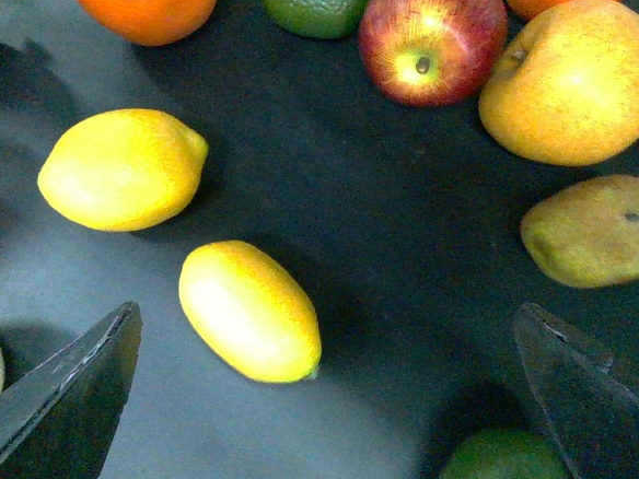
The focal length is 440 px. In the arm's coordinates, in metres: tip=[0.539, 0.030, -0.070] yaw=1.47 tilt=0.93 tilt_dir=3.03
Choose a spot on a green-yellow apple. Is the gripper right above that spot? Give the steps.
Green-yellow apple: pixel (559, 96)
Going straight down, the gripper lands at: (298, 364)
Gap right in the image ≈ 0.128 m
Gap up in the image ≈ 0.127 m
Image right, in the arm's axes = (cos(yaw), sin(yaw)) = (cos(1.47), sin(1.47)) = (0.101, 0.995)
Image up, in the arm's axes = (-sin(yaw), cos(yaw)) = (-0.995, 0.101)
Move = gap right × image right + gap up × image up = 0.128 × (0.101, 0.995) + 0.127 × (-0.995, 0.101) = (-0.113, 0.140) m
Goal = tip + move = (0.539, 0.030) + (-0.113, 0.140) = (0.426, 0.170) m
Length of the move = √((-0.113)² + 0.140²) = 0.180 m
Lined up (within 0.02 m)? 0.180 ≥ 0.02, so no
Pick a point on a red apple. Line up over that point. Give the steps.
Red apple: pixel (433, 25)
Going straight down, the gripper lands at: (298, 364)
Gap right in the image ≈ 0.068 m
Gap up in the image ≈ 0.167 m
Image right, in the arm's axes = (cos(yaw), sin(yaw)) = (cos(1.47), sin(1.47)) = (0.101, 0.995)
Image up, in the arm's axes = (-sin(yaw), cos(yaw)) = (-0.995, 0.101)
Move = gap right × image right + gap up × image up = 0.068 × (0.101, 0.995) + 0.167 × (-0.995, 0.101) = (-0.159, 0.085) m
Goal = tip + move = (0.539, 0.030) + (-0.159, 0.085) = (0.380, 0.115) m
Length of the move = √((-0.159)² + 0.085²) = 0.180 m
Lined up already (within 0.02 m)? 0.180 ≥ 0.02, so no
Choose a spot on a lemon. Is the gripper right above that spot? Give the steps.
Lemon: pixel (122, 172)
Going straight down, the gripper lands at: (298, 364)
Gap right in the image ≈ -0.089 m
Gap up in the image ≈ 0.087 m
Image right, in the arm's axes = (cos(yaw), sin(yaw)) = (cos(1.47), sin(1.47)) = (0.101, 0.995)
Image up, in the arm's axes = (-sin(yaw), cos(yaw)) = (-0.995, 0.101)
Move = gap right × image right + gap up × image up = -0.089 × (0.101, 0.995) + 0.087 × (-0.995, 0.101) = (-0.096, -0.080) m
Goal = tip + move = (0.539, 0.030) + (-0.096, -0.080) = (0.443, -0.050) m
Length of the move = √((-0.096)² + (-0.080)²) = 0.125 m
Lined up (within 0.02 m)? 0.125 ≥ 0.02, so no
